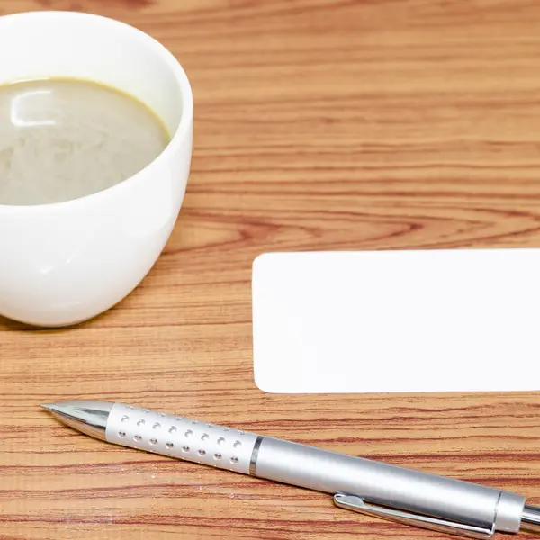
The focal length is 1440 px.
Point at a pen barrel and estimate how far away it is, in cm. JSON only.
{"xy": [389, 485], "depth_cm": 37.2}
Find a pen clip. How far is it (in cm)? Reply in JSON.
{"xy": [409, 517], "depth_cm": 37.2}
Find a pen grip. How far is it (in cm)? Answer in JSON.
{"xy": [181, 437], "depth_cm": 38.0}
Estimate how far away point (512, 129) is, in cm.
48.9
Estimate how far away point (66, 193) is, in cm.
39.5
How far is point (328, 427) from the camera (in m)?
0.395
